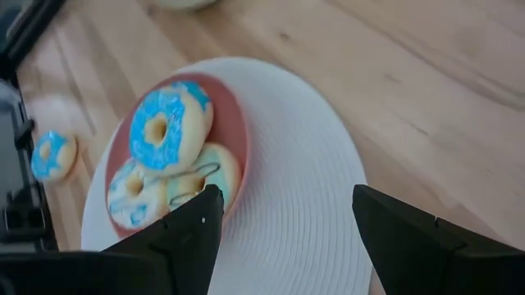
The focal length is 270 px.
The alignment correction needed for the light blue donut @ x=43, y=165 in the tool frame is 13.4 inches to the left and 4.1 inches down.
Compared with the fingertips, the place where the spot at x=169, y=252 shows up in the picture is lower.
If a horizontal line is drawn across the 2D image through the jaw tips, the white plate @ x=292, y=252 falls below it.
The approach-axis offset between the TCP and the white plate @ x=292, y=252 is 3.4 inches.
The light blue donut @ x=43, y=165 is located 17.5 inches from the end effector's fingertips.
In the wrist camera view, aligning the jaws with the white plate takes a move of 0.6 inches to the right and 4.2 inches down.
